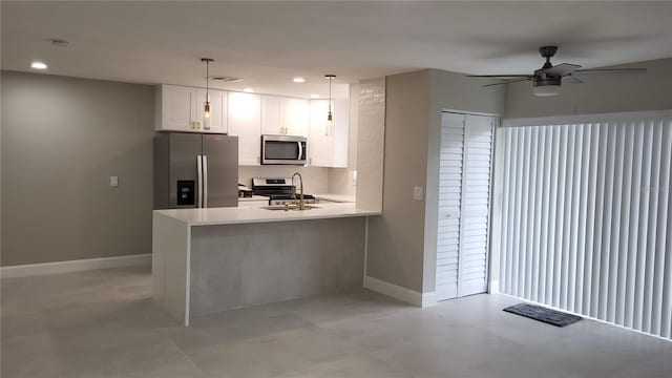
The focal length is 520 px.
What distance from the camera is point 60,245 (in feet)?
20.7

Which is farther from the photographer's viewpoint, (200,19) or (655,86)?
(655,86)

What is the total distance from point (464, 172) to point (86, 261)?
4.68 metres

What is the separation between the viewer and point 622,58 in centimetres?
439

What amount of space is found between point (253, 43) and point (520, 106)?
3020 mm

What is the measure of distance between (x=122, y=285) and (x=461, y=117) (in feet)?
13.4

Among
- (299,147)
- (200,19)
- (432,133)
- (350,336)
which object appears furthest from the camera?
(299,147)

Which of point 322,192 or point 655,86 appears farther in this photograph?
point 322,192

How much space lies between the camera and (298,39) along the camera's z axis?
154 inches

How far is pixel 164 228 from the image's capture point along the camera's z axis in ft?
16.2

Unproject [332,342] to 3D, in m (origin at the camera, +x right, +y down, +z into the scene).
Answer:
(-0.03, 1.22, 4.14)

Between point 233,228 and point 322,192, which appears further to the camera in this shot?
point 322,192

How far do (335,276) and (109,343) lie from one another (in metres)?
2.44

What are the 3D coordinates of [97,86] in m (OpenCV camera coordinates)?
(-2.93, -1.26, 6.41)

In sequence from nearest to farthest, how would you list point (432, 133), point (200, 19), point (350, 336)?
point (200, 19), point (350, 336), point (432, 133)

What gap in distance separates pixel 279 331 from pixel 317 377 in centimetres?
98

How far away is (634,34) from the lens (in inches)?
140

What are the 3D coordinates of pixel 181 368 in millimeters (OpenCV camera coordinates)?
(-1065, 1231, 3598)

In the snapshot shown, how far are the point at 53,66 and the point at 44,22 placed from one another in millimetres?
2129

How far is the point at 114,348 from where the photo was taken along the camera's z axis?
3916mm

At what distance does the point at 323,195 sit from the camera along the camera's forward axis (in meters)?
8.13

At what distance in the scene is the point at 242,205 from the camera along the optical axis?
713cm

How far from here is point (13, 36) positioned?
13.4 ft
